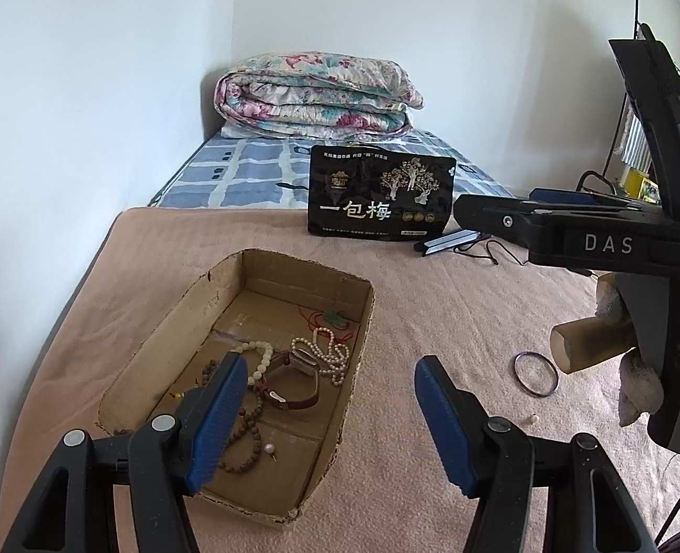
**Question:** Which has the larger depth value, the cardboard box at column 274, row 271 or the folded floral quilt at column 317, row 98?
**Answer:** The folded floral quilt is the farther one.

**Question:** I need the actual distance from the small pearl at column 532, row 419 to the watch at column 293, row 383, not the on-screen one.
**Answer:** Approximately 263 millimetres.

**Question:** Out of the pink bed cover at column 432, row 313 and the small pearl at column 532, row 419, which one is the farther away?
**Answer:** The pink bed cover is more distant.

